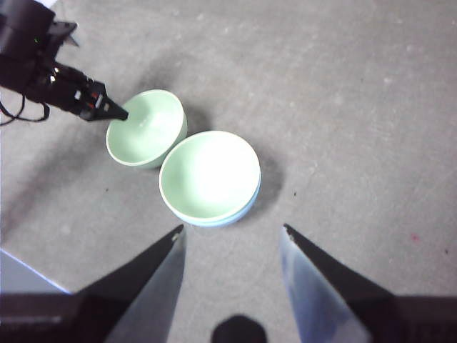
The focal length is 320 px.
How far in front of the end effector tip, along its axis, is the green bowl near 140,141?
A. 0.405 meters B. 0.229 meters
A

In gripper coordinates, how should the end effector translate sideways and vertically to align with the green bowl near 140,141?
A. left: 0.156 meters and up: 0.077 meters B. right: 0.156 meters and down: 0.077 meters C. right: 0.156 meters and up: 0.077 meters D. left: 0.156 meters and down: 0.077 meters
D

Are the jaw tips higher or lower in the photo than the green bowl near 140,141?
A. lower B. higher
A

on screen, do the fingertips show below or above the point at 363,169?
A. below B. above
A

